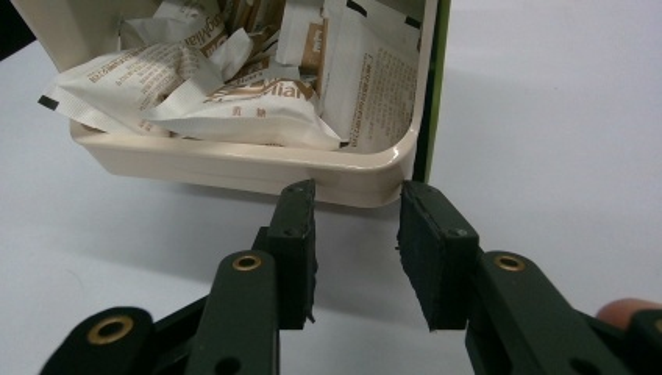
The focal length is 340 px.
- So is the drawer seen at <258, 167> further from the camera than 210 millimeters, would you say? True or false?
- False
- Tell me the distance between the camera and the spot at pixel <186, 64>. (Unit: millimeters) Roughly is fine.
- 142 millimeters
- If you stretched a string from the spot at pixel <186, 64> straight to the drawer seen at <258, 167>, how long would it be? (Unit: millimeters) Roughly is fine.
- 74 millimeters
